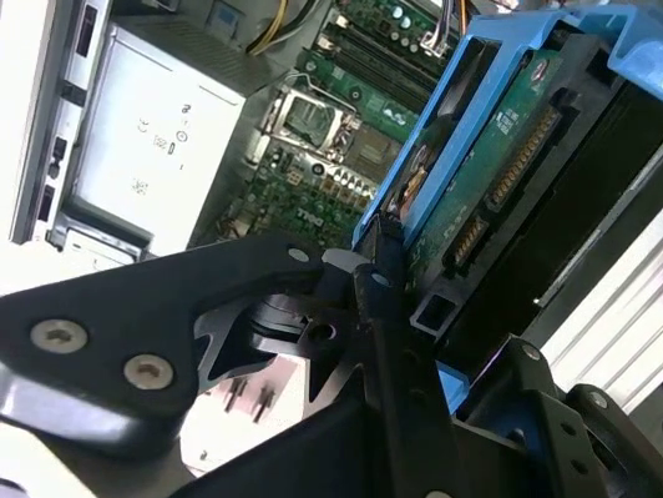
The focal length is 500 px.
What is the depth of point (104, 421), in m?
0.06
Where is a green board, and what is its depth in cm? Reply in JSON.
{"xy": [505, 130], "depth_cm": 12.0}
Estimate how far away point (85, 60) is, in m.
0.27
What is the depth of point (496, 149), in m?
0.12
